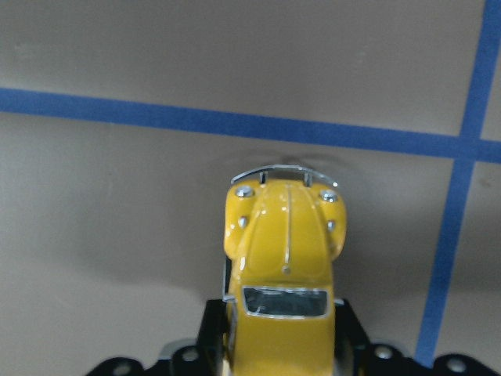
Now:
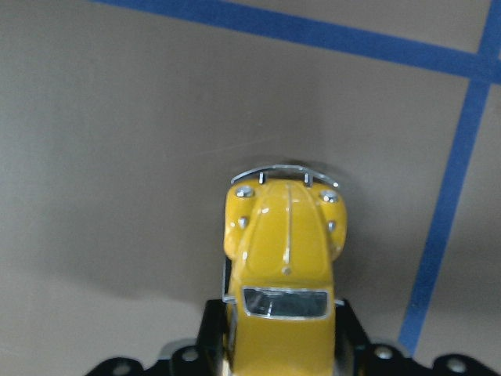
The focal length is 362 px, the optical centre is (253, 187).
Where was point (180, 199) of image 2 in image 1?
[196, 285]
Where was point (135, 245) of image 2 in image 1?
[159, 328]
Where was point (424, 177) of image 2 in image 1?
[418, 249]
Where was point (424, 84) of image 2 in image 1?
[412, 167]
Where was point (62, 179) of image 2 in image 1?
[91, 276]
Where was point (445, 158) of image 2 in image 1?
[436, 231]
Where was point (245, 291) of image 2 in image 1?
moved
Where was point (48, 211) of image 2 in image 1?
[81, 304]
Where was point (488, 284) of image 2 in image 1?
[488, 340]
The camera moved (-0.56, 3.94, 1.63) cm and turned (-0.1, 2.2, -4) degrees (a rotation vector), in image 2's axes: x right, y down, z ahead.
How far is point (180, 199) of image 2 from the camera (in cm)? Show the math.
In image 1: (196, 285)
Lens distortion: small
With the camera's turn undone = (196, 285) rotated by (0.1, -2.2, 4) degrees = (175, 280)
Disparity in y = 280 − 199 = 81 px
Pixels from centre = 280 − 187 = 93 px
Depth = (focal length × move down − pixels from centre × move ahead) / disparity = (362 × 3.94 − 93 × 1.63) / 81 = (1426.28 − 151.59) / 81 = 1274.69 / 81 = 15.7 cm
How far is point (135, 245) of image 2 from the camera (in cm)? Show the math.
In image 1: (159, 328)
Lens distortion: small
With the camera's turn undone = (159, 328) rotated by (0.1, -2.2, 4) degrees = (134, 321)
Disparity in y = 321 − 245 = 76 px
Pixels from centre = 321 − 187 = 134 px
Depth = (focal length × move down − pixels from centre × move ahead) / disparity = (362 × 3.94 − 134 × 1.63) / 76 = (1426.28 − 218.42) / 76 = 1207.86 / 76 = 15.9 cm
